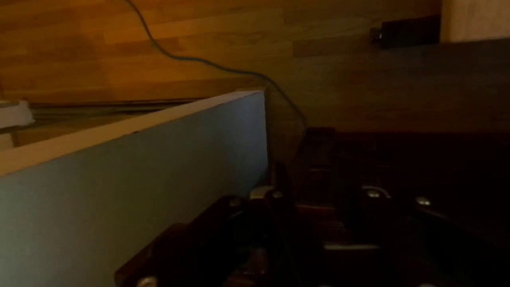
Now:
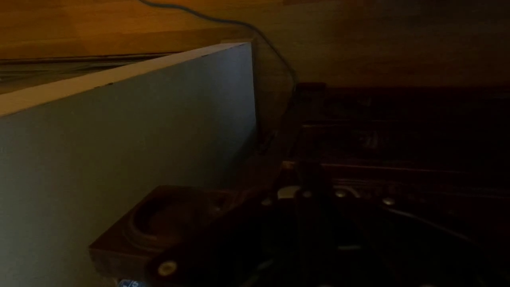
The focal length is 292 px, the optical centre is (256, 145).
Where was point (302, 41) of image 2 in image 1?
[311, 89]
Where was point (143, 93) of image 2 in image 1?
[163, 139]
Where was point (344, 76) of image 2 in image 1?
[352, 122]
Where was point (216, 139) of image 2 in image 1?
[229, 180]
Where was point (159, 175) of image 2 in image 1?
[173, 215]
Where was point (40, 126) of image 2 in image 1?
[73, 170]
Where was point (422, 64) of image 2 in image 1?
[427, 112]
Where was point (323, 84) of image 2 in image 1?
[332, 129]
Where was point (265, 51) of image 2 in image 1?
[277, 98]
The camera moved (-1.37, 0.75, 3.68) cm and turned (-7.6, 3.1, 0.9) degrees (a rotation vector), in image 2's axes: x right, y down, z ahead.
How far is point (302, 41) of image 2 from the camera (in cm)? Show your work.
Same point in image 1: (311, 89)
Lens distortion: small
Corrected for the turn = (311, 89) rotated by (7.6, -3.1, -0.9) degrees = (295, 47)
Parallax in x = 295 - 302 = -7 px, too small to triangulate
Depth by eye ~ 87.3 cm
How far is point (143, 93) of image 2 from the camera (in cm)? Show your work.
Same point in image 1: (163, 139)
Lens distortion: small
Corrected for the turn = (163, 139) rotated by (7.6, -3.1, -0.9) degrees = (144, 101)
Parallax in y = 101 - 93 = 8 px, too small to triangulate
Depth by eye ~ 45.9 cm
